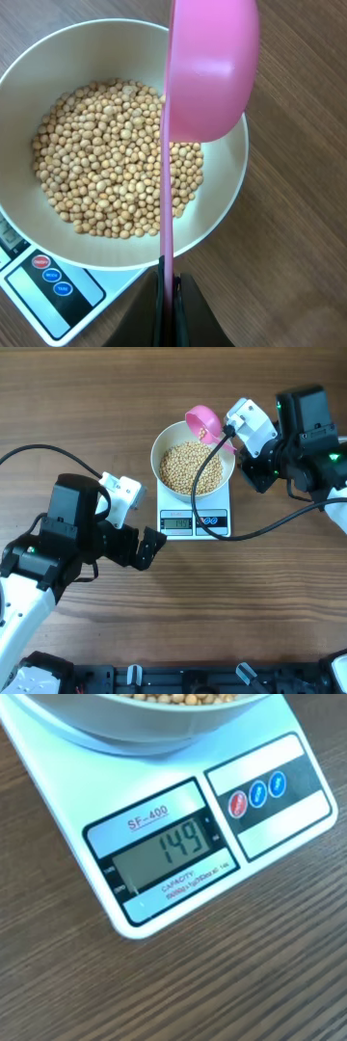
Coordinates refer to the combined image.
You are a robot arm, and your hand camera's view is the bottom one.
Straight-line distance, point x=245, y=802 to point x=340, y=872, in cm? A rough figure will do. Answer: About 8 centimetres.
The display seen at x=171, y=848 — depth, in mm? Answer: Its depth is about 246 millimetres.
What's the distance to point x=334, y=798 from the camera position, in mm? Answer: Estimated at 300 millimetres.
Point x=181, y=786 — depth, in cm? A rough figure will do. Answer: The depth is 25 centimetres.
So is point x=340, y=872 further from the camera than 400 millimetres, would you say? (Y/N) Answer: N
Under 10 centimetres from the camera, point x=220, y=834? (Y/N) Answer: N
